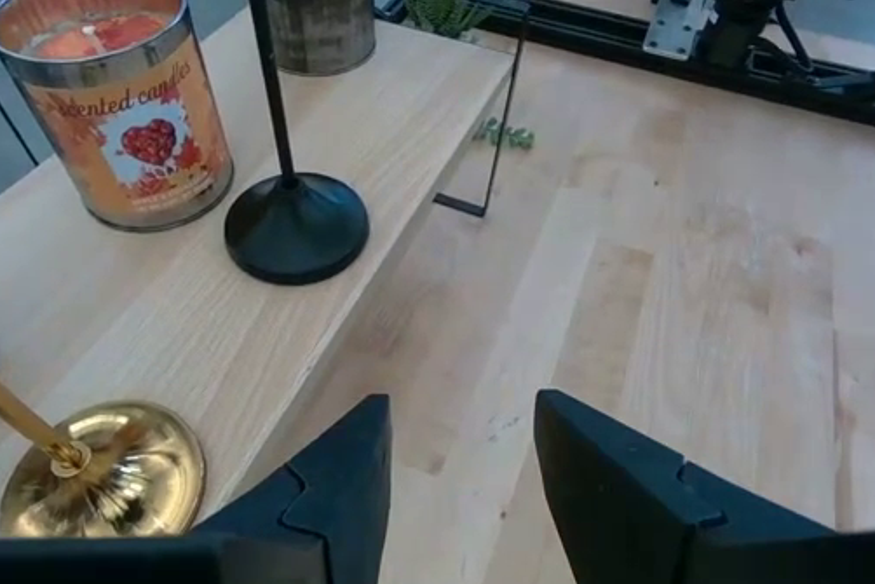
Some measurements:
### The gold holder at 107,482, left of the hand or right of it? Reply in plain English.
With the gripper as reference, the gold holder at 107,482 sits to the left.

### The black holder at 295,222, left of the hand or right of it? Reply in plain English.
With the gripper as reference, the black holder at 295,222 sits to the left.

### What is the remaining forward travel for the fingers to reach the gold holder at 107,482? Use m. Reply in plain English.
The forward offset of the gold holder at 107,482 from the gripper's fingertips along the gripper's axis is 0.05 m.

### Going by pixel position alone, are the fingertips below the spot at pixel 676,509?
No.

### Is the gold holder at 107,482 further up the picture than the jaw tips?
No.

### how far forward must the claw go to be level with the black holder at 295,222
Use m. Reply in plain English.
The approach depth from the fingertips to the black holder at 295,222 is about 0.15 m.

